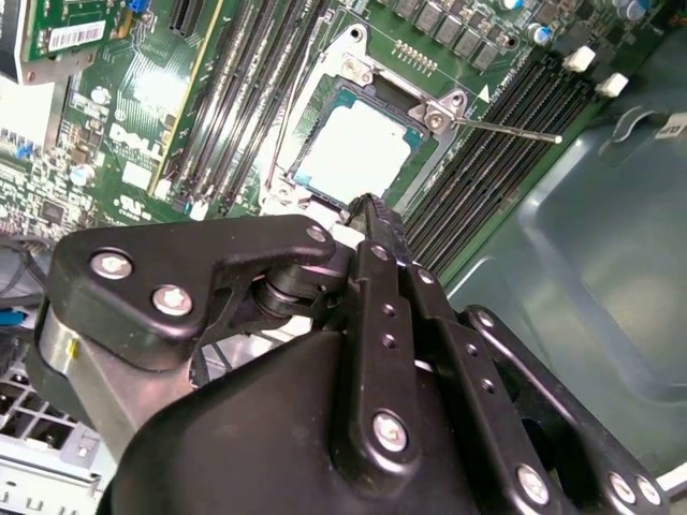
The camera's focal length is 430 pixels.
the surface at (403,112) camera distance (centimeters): 20.7
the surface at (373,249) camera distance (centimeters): 12.4
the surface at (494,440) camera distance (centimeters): 7.2
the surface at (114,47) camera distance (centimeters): 19.4
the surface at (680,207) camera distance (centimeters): 15.5
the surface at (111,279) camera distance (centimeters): 7.0
